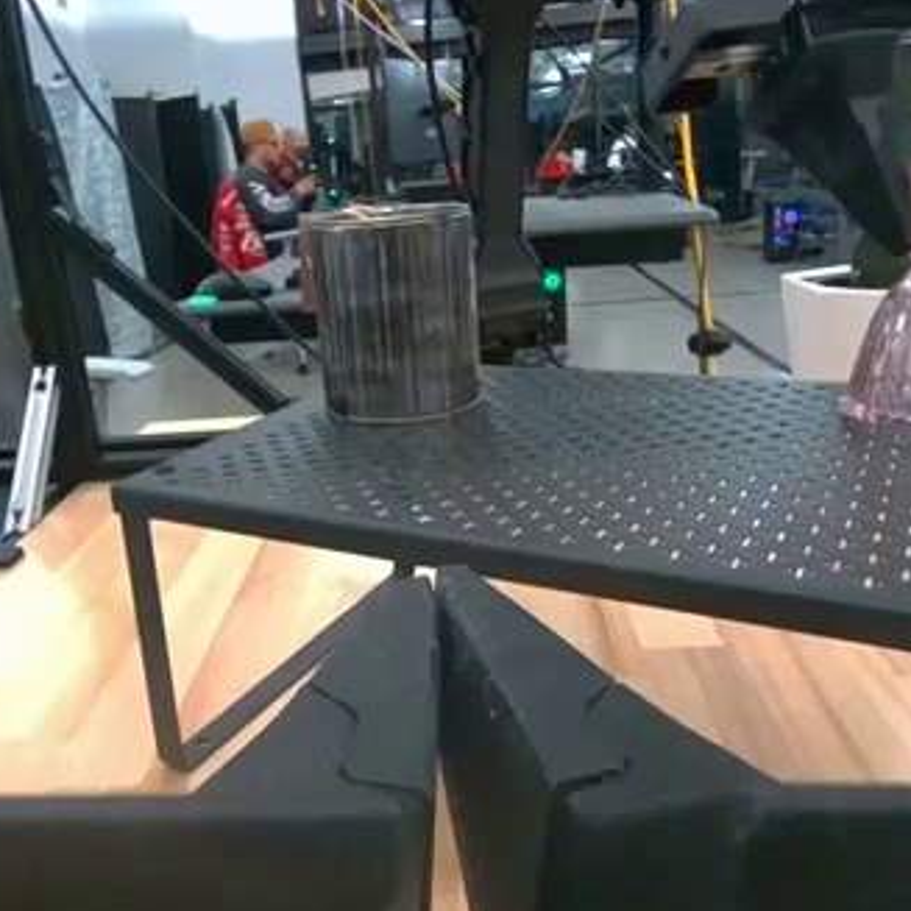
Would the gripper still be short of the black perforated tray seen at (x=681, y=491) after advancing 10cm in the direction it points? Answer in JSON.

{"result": true}

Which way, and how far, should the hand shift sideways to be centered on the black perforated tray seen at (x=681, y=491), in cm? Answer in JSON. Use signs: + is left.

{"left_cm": -9.9}

